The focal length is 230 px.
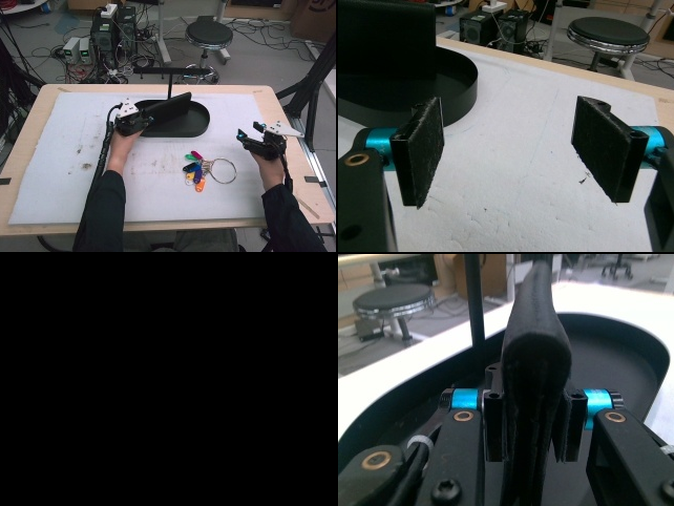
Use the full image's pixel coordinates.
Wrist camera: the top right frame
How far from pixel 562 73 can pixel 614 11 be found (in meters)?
1.465

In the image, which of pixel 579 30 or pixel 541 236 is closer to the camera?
pixel 541 236

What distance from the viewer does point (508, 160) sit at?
0.710 ft

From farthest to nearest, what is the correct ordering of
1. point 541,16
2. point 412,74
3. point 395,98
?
point 541,16
point 412,74
point 395,98

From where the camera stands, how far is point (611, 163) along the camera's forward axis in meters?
0.083

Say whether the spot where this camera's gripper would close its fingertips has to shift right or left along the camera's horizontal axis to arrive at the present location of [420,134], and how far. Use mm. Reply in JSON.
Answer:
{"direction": "left", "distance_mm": 33}

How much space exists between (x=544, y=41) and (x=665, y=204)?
2140 millimetres

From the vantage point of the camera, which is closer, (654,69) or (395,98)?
(395,98)

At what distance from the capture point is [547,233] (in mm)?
167

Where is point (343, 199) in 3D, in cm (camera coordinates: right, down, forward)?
(-4.1, 1.8, 5.5)

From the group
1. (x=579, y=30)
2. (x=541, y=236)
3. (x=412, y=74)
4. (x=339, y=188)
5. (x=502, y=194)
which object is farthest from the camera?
(x=579, y=30)

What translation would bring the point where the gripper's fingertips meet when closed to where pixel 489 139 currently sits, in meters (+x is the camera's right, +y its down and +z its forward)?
(-0.018, 0.008, 0.121)

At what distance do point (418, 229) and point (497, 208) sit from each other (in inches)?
2.35

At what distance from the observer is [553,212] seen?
18.0cm

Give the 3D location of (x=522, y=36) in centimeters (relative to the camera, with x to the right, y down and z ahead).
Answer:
(12.2, -69.3, 177.1)

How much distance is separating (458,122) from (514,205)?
11.3 cm

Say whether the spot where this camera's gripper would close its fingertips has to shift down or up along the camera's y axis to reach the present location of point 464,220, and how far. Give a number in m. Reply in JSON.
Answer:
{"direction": "down", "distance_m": 0.064}

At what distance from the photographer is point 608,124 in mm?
84

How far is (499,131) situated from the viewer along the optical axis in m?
0.246

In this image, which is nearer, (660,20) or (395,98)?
(395,98)

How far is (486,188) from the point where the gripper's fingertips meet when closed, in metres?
0.092

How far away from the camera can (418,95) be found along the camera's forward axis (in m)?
0.282

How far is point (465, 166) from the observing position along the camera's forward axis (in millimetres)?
205

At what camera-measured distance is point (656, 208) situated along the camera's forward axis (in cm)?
7.1

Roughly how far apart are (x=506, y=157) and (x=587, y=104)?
13.0cm

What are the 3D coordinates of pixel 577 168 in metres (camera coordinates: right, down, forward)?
(0.067, 0.040, 0.218)

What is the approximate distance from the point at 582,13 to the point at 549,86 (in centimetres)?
149.4
